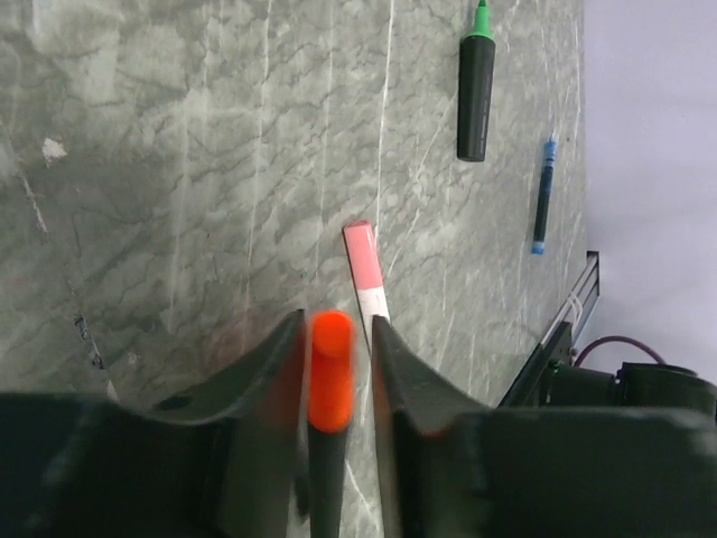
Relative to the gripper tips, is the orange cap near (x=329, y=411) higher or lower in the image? The orange cap near (x=329, y=411) is lower in the image.
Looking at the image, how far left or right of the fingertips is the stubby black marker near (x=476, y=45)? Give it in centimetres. 7.7 cm to the right, more or less.
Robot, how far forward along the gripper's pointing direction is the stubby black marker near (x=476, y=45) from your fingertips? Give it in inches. Around 7.7 in forward.
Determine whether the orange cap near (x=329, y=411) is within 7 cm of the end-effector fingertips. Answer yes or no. Yes
